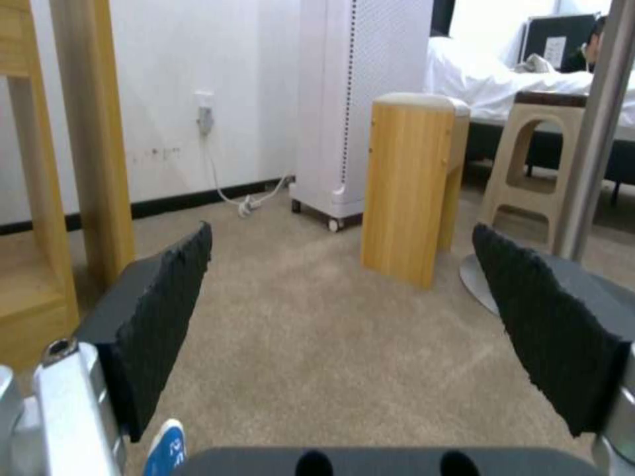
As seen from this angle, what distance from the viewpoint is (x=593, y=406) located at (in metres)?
0.072

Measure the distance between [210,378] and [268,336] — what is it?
15.3cm

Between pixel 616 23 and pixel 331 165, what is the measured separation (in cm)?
85.5

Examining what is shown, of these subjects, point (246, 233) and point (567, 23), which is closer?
point (246, 233)

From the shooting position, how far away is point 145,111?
4.132 feet

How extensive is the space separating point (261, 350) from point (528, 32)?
17.706 feet

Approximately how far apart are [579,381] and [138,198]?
1466 mm

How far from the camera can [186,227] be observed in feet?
4.181

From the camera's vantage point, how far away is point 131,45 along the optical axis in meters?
1.182

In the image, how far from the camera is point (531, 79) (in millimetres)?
1800

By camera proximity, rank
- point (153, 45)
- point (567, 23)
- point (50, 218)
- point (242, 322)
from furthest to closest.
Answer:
1. point (567, 23)
2. point (153, 45)
3. point (242, 322)
4. point (50, 218)

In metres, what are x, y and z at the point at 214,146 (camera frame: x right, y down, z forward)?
(-0.476, -0.317, 1.493)

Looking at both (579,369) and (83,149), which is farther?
(83,149)

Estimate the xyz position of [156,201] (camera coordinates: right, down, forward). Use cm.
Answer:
(-67.5, -11.3, 134.6)

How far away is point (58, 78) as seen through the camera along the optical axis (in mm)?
1056

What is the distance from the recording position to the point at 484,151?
2072mm

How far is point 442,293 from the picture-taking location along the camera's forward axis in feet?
3.147

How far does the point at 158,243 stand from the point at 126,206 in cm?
53.3

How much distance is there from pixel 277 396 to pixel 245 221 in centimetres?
83.7

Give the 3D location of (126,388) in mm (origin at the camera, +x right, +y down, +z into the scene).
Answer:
(-43, 26, 73)

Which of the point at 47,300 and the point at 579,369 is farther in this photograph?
the point at 47,300

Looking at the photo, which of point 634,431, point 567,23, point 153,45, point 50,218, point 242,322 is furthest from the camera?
point 567,23

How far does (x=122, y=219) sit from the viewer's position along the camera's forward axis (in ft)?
2.064
